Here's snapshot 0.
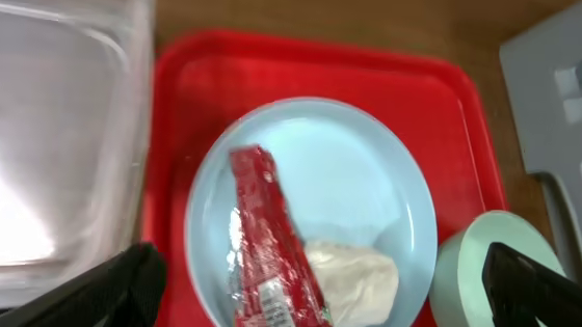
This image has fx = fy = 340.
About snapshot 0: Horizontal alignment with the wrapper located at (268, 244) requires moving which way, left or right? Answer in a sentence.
Relative to the end effector, the wrapper located at (268, 244) falls on the left.

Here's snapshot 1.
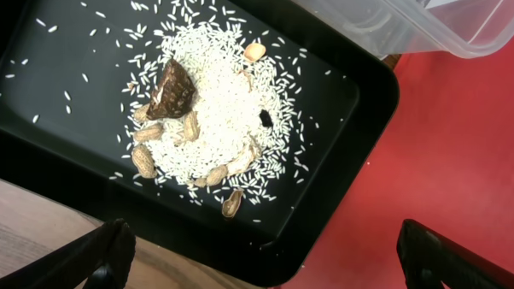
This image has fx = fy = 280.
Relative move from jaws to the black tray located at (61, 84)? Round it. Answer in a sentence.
In the tool frame, the black tray located at (61, 84) is offset from the fingertips by 15 cm to the left, 2 cm up and 13 cm forward.

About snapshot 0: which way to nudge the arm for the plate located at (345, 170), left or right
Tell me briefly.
The plate located at (345, 170) lies to the gripper's right.

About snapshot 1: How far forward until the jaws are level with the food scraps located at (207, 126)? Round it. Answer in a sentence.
The approach-axis offset between the TCP and the food scraps located at (207, 126) is 12 cm.

